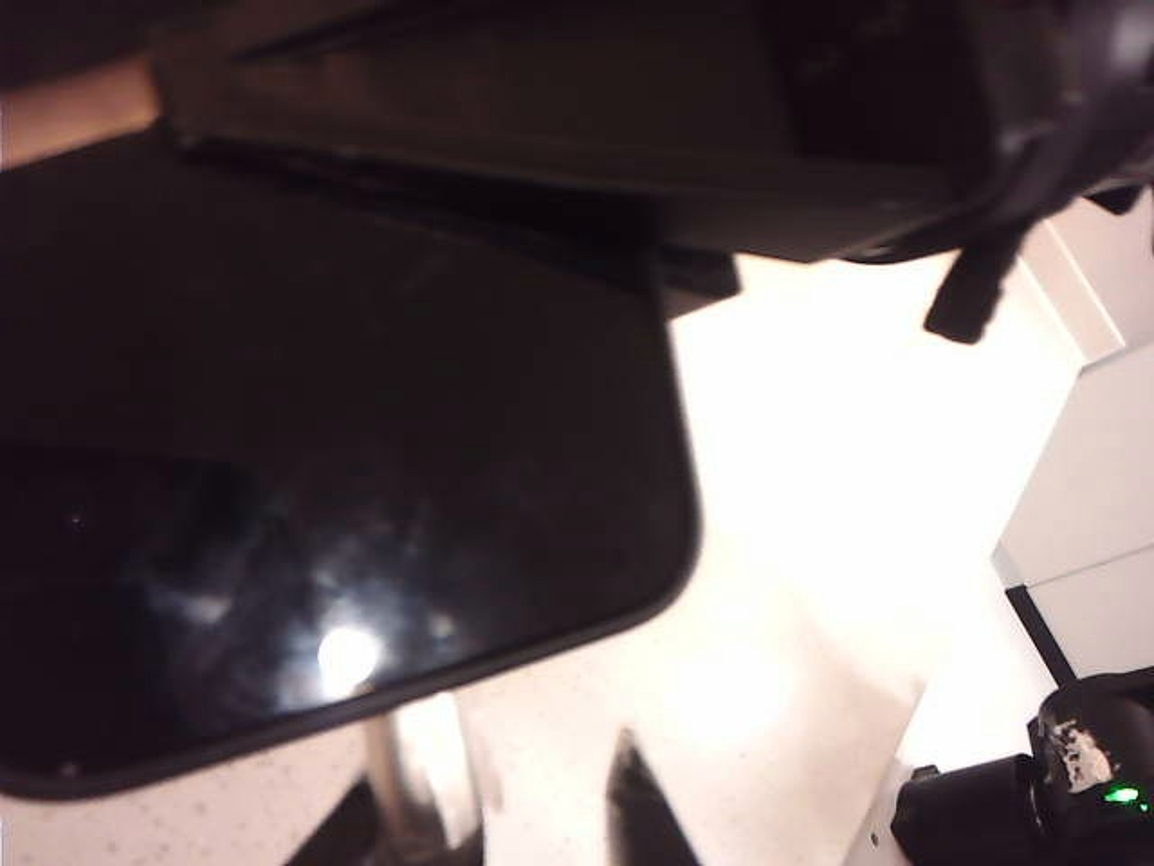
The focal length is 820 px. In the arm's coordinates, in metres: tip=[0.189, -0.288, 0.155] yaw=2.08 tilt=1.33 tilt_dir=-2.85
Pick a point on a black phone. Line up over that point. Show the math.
Black phone: pixel (343, 460)
Going straight down, the gripper lands: below the picture
Error right in the picture ≈ -0.034 m
Error up in the picture ≈ 0.018 m
Picture right, in the arm's axes = (cos(yaw), sin(yaw)) = (cos(2.08), sin(2.08)) = (-0.487, 0.873)
Picture up, in the arm's axes = (-sin(yaw), cos(yaw)) = (-0.873, -0.487)
Move = error right · picture right + error up · picture up = -0.034 · (-0.487, 0.873) + 0.018 · (-0.873, -0.487) = (0.001, -0.038) m
New position = tip + move = (0.189, -0.288) + (0.001, -0.038) = (0.190, -0.326) m
Length of the move = √(0.001² + (-0.038)²) = 0.038 m
Lined up before moving (within 0.02 m)? 0.038 ≥ 0.02, so no
